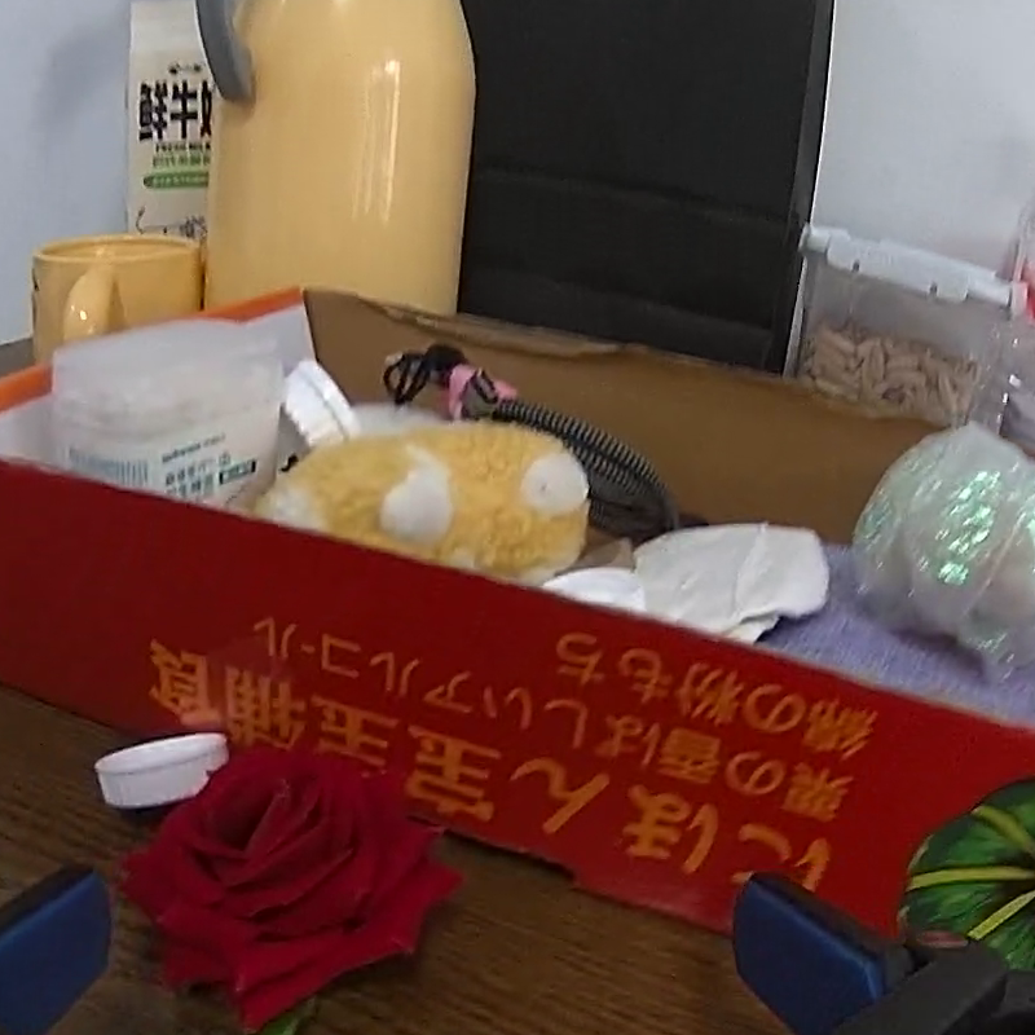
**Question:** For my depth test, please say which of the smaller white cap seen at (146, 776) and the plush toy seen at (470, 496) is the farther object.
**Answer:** The plush toy.

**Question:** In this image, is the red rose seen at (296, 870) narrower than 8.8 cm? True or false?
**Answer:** True.

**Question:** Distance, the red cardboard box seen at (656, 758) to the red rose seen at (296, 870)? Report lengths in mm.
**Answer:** 69 mm.

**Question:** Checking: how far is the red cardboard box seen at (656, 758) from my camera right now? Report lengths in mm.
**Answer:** 175 mm.

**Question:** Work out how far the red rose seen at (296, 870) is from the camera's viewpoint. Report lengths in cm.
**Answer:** 16.2 cm.

